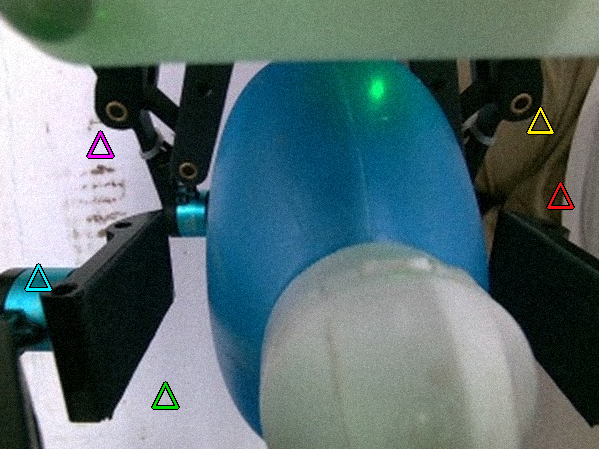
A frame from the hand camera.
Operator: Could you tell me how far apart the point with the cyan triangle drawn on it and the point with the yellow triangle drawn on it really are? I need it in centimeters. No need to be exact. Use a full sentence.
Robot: The Euclidean distance from the point with the cyan triangle drawn on it to the point with the yellow triangle drawn on it measures 46 centimeters.
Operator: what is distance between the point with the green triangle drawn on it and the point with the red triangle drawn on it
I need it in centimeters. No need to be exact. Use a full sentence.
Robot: Measured in 3D, the distance from the point with the green triangle drawn on it to the point with the red triangle drawn on it is 41 centimeters.
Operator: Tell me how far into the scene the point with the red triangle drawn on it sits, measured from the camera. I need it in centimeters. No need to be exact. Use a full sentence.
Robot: The depth at the point with the red triangle drawn on it is 41 centimeters.
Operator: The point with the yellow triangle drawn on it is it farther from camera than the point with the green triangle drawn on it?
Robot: yes
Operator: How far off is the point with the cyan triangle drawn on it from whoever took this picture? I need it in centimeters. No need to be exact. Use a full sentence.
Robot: The range from the camera to the point with the cyan triangle drawn on it is 8 centimeters.
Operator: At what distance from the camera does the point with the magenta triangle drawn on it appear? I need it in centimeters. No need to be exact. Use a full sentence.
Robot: The distance between the lens and the point with the magenta triangle drawn on it is 28 centimeters.
